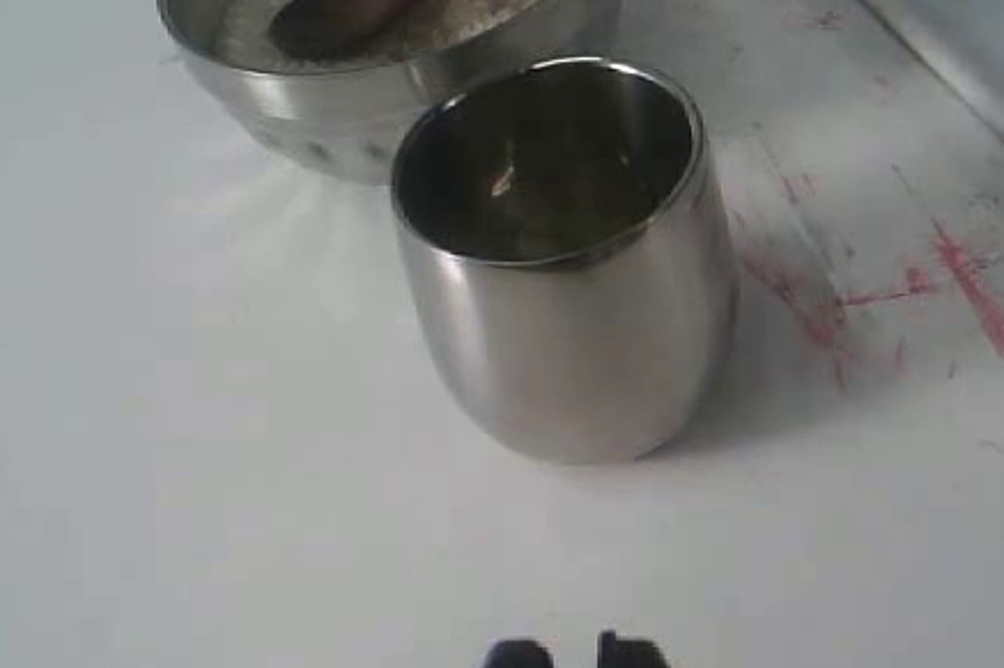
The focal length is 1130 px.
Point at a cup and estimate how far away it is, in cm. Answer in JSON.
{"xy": [557, 207], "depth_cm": 41.6}
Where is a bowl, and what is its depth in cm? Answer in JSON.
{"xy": [338, 120], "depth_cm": 44.7}
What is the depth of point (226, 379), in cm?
43.9
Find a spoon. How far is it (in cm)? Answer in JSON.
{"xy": [354, 5], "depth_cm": 54.5}
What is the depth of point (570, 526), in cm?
36.2
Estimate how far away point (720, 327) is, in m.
0.346
